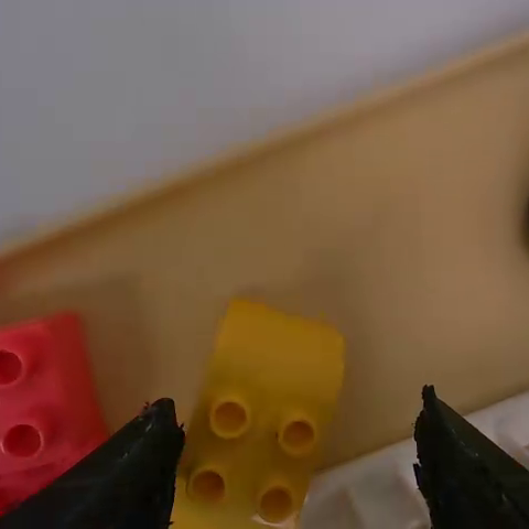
In 3D, how far are the fingertips from the yellow block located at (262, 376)? Answer: Roughly 13 millimeters
